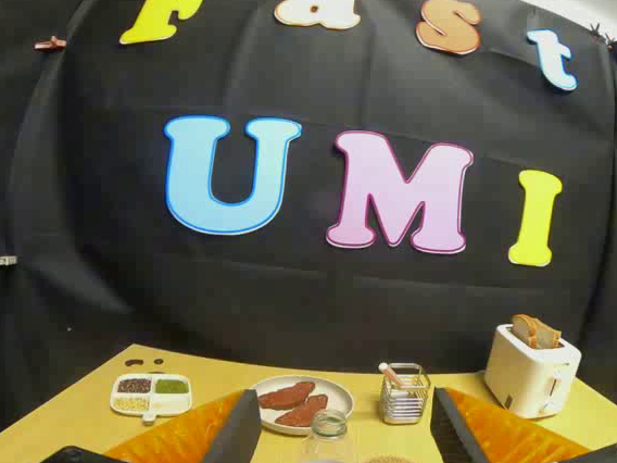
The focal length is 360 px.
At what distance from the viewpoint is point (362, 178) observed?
847mm

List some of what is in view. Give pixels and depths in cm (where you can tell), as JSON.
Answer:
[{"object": "white plate", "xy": [336, 392], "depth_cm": 67.3}, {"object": "small clear cup", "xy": [403, 392]}, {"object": "white toaster", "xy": [531, 370], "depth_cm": 50.9}]

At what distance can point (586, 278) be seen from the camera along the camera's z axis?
906mm

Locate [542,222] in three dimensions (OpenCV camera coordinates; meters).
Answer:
(0.687, -0.041, 0.891)

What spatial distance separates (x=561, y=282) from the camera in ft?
2.931

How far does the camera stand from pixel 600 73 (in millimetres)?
931

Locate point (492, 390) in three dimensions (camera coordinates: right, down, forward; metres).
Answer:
(0.399, 0.405, 0.637)

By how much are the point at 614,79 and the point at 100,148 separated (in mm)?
1853

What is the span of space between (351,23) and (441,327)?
1.015 m

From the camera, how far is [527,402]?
19.79 inches

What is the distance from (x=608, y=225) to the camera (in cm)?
91.9

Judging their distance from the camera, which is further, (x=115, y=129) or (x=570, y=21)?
(x=570, y=21)

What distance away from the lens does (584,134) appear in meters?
0.919

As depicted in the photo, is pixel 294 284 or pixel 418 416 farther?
pixel 294 284

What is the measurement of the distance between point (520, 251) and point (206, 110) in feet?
3.130

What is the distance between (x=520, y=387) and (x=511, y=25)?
1306 millimetres

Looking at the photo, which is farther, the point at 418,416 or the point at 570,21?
the point at 570,21

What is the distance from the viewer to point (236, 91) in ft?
2.731
